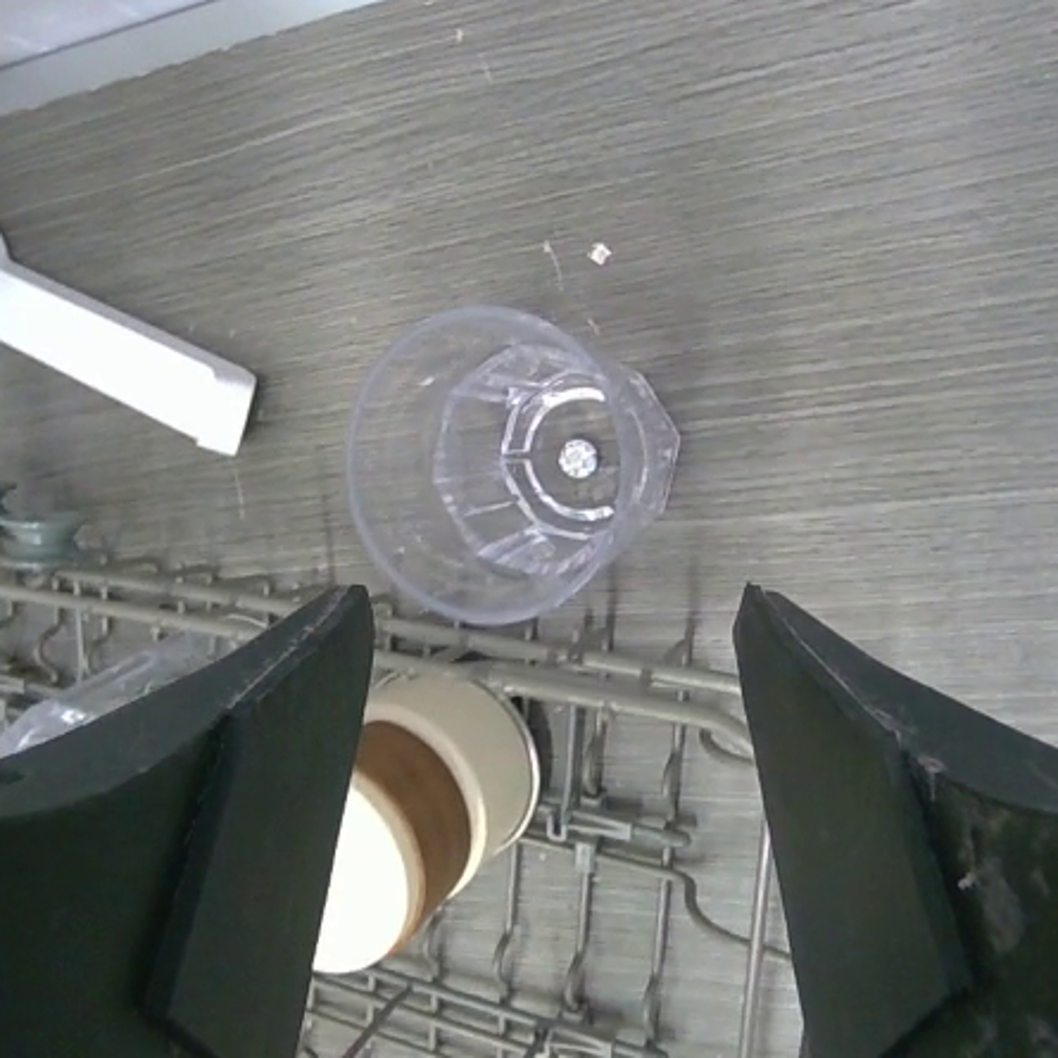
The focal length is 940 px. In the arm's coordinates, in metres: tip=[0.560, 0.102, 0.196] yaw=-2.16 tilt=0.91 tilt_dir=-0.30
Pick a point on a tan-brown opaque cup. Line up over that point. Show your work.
Tan-brown opaque cup: pixel (443, 795)
Going straight down, the gripper lands at: (738, 544)
Gap right in the picture ≈ -0.075 m
Gap up in the picture ≈ -0.073 m
Picture right, in the arm's axes = (cos(yaw), sin(yaw)) = (cos(-2.16), sin(-2.16)) = (-0.556, -0.831)
Picture up, in the arm's axes = (-sin(yaw), cos(yaw)) = (0.831, -0.556)
Move = gap right × picture right + gap up × picture up = -0.075 × (-0.556, -0.831) + (-0.073) × (0.831, -0.556) = (-0.019, 0.103) m
New position = tip + move = (0.560, 0.102) + (-0.019, 0.103) = (0.541, 0.205) m
Distance to move = √((-0.019)² + 0.103²) = 0.105 m
Already lined up (within 0.02 m)? 0.105 ≥ 0.02, so no
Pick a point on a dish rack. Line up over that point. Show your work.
Dish rack: pixel (616, 937)
Going straight down, the gripper lands at: (738, 544)
Gap right in the picture ≈ -0.044 m
Gap up in the picture ≈ -0.146 m
Picture right, in the arm's axes = (cos(yaw), sin(yaw)) = (cos(-2.16), sin(-2.16)) = (-0.556, -0.831)
Picture up, in the arm's axes = (-sin(yaw), cos(yaw)) = (0.831, -0.556)
Move = gap right × picture right + gap up × picture up = -0.044 × (-0.556, -0.831) + (-0.146) × (0.831, -0.556) = (-0.097, 0.118) m
New position = tip + move = (0.560, 0.102) + (-0.097, 0.118) = (0.463, 0.220) m
Distance to move = √((-0.097)² + 0.118²) = 0.153 m
Already lined up (within 0.02 m)? 0.153 ≥ 0.02, so no
